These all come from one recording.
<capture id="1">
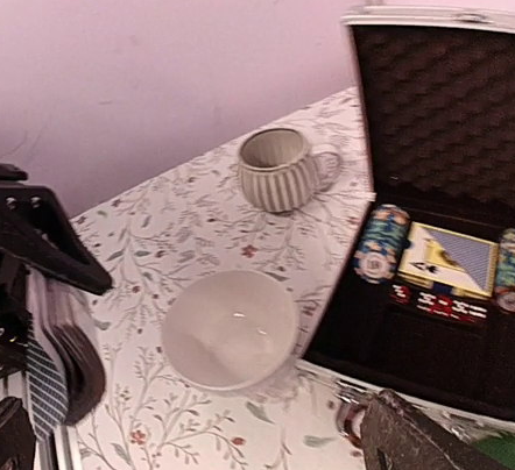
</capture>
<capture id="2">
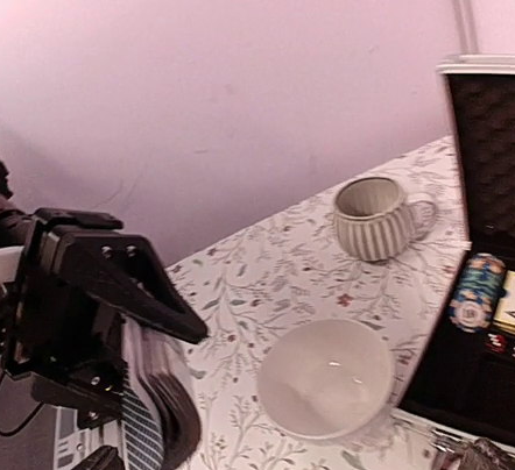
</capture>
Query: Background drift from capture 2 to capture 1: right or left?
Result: left
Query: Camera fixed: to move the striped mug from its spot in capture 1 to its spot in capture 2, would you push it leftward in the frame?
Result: no
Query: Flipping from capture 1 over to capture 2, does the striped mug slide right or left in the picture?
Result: right
